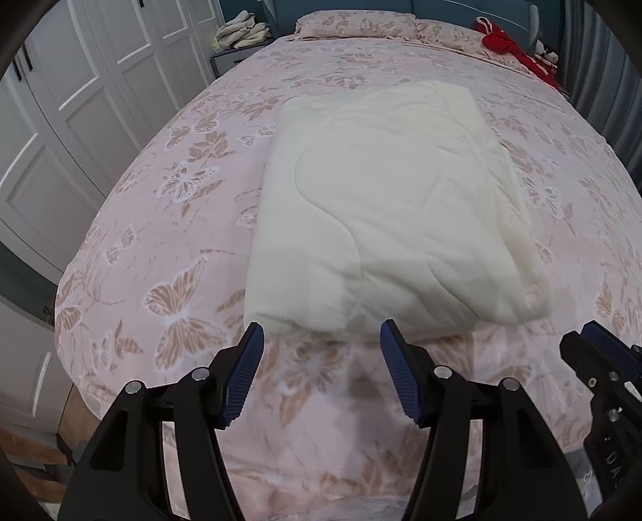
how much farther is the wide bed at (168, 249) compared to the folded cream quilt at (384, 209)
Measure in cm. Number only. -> 13.9
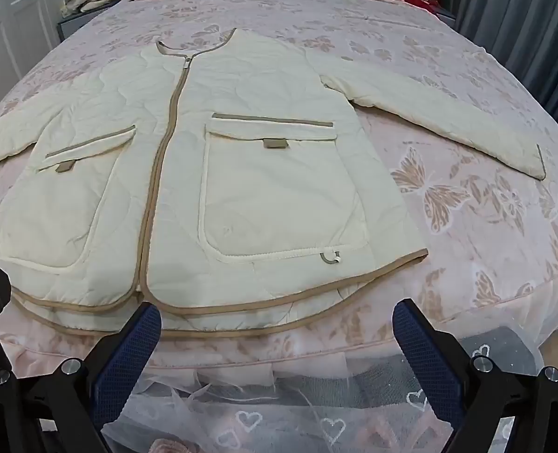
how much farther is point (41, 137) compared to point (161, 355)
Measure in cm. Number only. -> 12.0
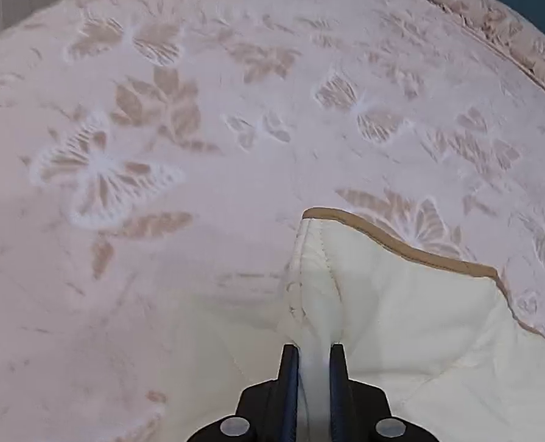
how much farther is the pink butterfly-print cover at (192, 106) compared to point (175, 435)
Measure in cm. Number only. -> 16.2
